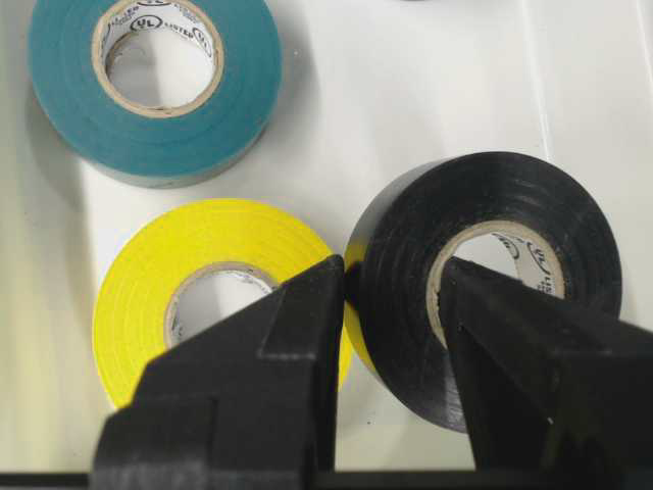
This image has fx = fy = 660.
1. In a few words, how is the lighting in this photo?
Bright enough, with soft shadows
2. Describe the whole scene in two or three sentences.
Rolls of tape in teal, yellow and black lie on a pale surface. Two dark gripper fingers reach in from the bottom, with one on each side of the black roll's near edge. Part of another dark object shows at the top edge.
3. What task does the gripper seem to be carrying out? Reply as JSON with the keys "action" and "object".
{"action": "grasping", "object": "black tape roll"}
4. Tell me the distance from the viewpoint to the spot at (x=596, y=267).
Estimated at 15.8 centimetres.
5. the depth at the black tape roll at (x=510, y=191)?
It's about 15.6 centimetres away.
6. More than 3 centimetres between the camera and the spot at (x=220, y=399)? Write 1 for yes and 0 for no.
1
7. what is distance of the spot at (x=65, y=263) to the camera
Depth: 20.0 centimetres.
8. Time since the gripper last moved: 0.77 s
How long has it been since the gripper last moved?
It has been 0.77 s since the gripper last moved.
